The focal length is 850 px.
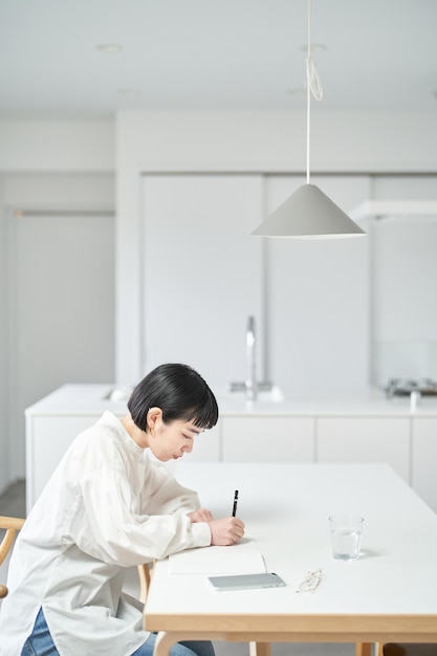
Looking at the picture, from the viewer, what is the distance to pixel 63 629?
1.80 metres

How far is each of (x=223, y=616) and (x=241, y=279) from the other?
3.90 meters

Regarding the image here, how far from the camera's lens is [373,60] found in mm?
4102

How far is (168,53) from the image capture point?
158 inches

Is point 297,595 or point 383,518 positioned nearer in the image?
point 297,595

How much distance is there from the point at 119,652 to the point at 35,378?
4554mm

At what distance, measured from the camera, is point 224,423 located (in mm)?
3896

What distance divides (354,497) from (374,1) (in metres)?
1.90

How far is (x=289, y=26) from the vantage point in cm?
356

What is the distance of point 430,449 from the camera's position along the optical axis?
392 centimetres

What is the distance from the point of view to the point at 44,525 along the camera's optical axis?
6.21 feet

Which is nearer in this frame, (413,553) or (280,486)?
(413,553)

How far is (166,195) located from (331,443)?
219 cm

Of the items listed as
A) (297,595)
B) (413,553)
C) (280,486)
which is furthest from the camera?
(280,486)

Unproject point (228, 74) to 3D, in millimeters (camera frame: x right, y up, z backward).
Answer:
(54, 1313, -4395)

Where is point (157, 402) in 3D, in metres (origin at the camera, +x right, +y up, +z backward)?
(-0.14, -0.18, -2.00)

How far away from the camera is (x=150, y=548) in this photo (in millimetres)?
1869

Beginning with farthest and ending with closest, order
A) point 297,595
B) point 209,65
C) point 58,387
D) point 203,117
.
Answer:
point 58,387 > point 203,117 > point 209,65 > point 297,595

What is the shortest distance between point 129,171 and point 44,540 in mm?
3716

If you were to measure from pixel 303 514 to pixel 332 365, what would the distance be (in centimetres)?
316

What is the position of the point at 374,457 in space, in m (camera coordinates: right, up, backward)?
(0.72, -0.60, -3.91)

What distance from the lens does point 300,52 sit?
3.97 m

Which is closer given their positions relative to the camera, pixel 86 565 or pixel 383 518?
pixel 86 565
